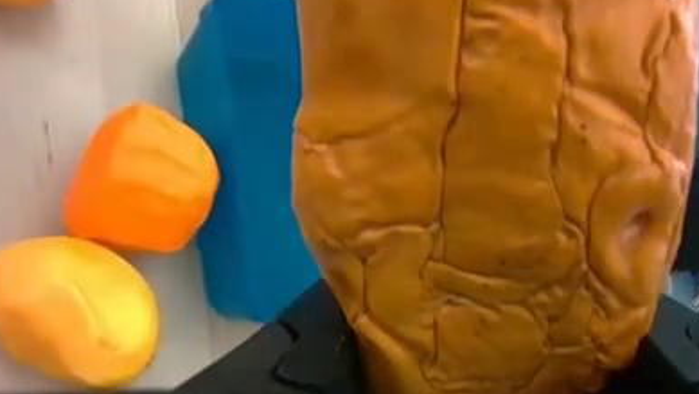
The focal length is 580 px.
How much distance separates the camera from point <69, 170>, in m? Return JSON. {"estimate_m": 0.315}
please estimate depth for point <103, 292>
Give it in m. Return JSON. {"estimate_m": 0.262}
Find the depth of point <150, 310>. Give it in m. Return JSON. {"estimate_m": 0.274}
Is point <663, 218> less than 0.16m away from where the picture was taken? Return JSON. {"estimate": true}
